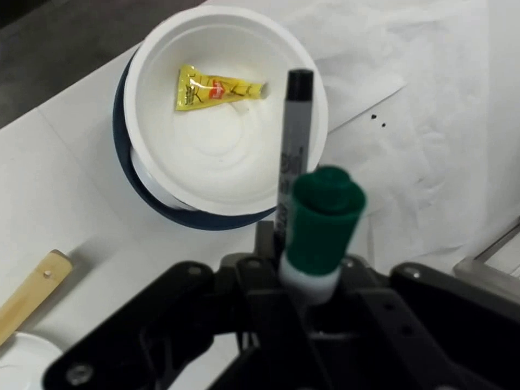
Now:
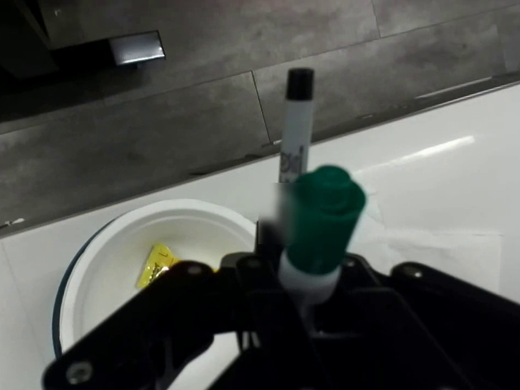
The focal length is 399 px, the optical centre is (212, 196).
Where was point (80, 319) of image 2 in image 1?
[143, 136]
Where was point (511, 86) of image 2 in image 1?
out of view
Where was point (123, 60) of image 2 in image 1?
out of view
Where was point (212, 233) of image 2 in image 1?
[231, 39]
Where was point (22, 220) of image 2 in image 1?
hidden
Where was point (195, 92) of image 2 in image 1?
out of view
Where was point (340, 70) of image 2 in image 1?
out of view
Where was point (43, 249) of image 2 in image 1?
[78, 107]
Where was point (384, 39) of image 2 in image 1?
out of view
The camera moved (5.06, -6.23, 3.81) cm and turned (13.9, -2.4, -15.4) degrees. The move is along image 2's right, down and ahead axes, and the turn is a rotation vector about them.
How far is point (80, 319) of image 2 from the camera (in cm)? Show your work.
In image 1: (143, 136)
Lens distortion: small
Without the rotation = (143, 136) rotated by (-13.9, 2.4, 15.4) degrees = (166, 219)
Parallax in y = 219 - 319 = -100 px
Pixels from centre = 219 - 196 = 23 px
Depth = (focal length * move down - pixels from centre * move ahead) / parallax = (399 * (-6.23) - 23 * 3.81) / (-100) = (-2485.77 - 87.63) / (-100) = -2573.4 / (-100) = 25.7 cm
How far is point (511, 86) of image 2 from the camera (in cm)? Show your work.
In image 1: out of view, so can't triangulate
Estimated depth ~ 40.7 cm
